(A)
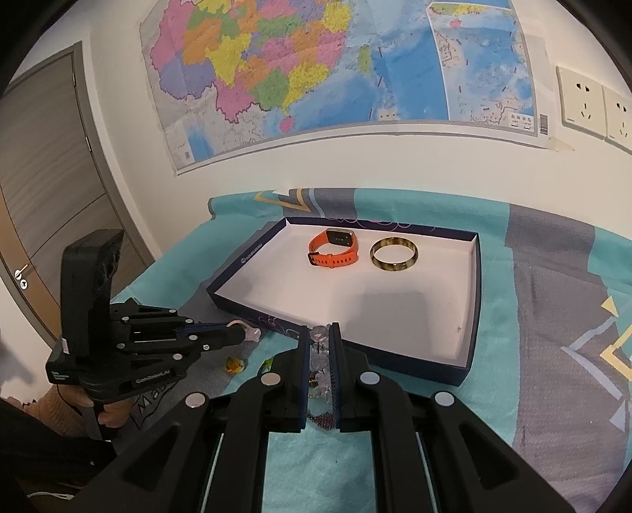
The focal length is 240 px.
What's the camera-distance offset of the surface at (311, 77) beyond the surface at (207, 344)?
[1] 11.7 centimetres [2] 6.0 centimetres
1
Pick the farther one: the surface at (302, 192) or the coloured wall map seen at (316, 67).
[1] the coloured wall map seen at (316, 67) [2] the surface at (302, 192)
2
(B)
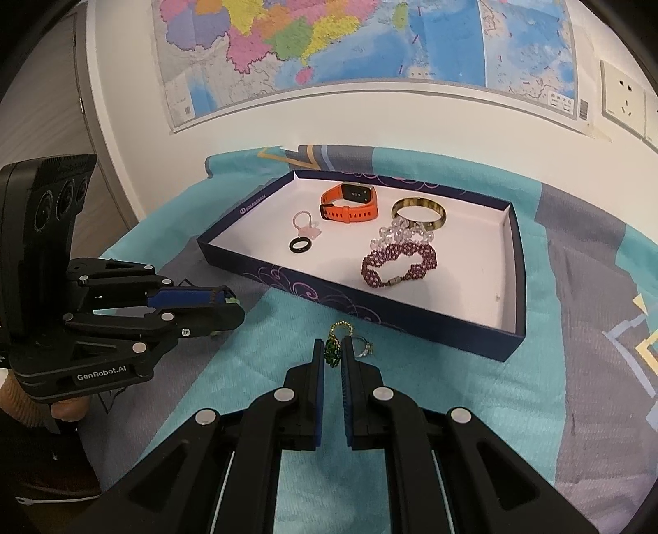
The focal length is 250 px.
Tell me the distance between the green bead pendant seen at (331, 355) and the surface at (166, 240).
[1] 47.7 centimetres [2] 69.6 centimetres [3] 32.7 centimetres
3
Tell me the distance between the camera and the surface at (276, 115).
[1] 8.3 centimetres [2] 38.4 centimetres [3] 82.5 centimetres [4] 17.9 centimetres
2
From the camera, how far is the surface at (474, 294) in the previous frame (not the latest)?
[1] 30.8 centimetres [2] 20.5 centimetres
2
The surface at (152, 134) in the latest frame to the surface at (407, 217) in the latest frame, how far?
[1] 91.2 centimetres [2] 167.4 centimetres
1
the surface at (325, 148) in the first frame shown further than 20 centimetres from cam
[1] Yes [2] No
1
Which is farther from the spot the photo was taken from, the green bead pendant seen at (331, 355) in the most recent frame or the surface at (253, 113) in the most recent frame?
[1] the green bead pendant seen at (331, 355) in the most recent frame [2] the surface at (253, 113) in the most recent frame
2
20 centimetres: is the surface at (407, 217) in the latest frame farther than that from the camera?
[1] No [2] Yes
2
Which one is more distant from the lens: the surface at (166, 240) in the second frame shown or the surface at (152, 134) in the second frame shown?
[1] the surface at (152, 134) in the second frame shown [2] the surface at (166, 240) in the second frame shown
1
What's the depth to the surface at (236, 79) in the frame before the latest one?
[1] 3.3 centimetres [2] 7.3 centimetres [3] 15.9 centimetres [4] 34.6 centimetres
4
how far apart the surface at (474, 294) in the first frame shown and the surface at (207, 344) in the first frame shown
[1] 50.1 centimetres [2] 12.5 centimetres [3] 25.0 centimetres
3
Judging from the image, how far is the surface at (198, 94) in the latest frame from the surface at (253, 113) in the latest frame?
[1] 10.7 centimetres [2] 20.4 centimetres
2
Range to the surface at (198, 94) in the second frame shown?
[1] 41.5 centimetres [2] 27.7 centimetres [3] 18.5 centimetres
1
